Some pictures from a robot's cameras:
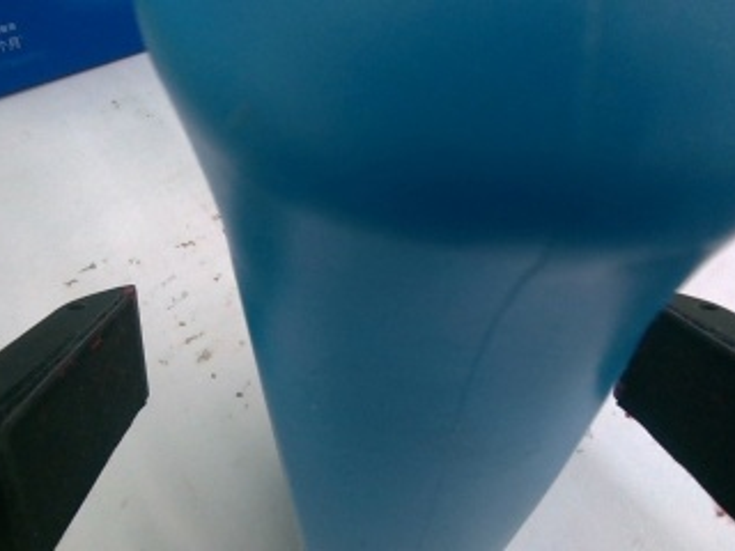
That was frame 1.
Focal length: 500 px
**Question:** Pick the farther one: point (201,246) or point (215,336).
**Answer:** Point (201,246), it's more distant.

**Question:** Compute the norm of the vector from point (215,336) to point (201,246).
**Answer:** I get 2.1 inches.

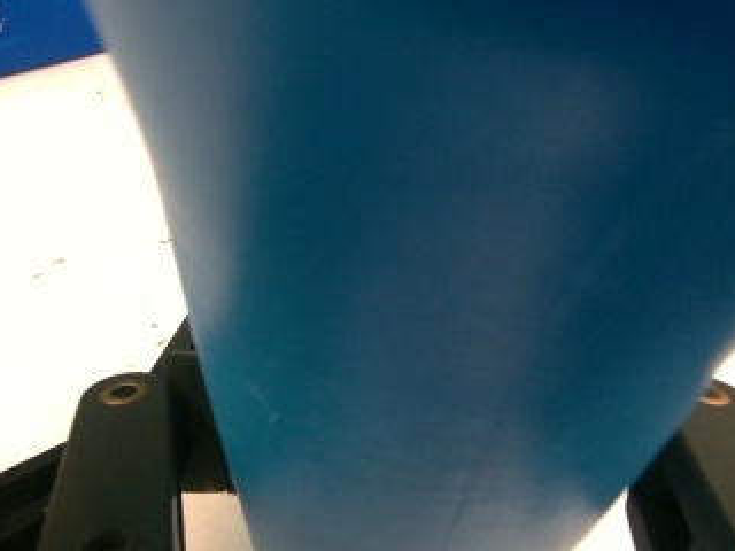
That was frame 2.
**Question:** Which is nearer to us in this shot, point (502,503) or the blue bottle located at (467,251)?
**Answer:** Looks like the blue bottle located at (467,251).

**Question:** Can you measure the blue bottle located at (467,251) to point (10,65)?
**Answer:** Roughly 14.4 inches.

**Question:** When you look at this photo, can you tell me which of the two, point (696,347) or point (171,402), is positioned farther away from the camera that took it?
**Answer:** The more distant is point (171,402).

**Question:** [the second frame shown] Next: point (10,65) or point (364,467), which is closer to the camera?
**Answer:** It looks like point (364,467) is nearer.

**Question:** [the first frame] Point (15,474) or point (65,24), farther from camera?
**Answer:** The farther one is point (65,24).

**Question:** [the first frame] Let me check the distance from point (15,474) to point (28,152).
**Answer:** 11.1 inches or so.

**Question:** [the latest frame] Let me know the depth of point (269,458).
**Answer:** Looks like 2.7 inches.

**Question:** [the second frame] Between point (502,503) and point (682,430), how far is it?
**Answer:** My estimate is 1.0 inches.

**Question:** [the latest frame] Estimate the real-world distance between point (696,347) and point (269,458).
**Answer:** My estimate is 2.1 inches.

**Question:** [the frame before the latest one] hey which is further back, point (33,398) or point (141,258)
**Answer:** The farther one is point (141,258).

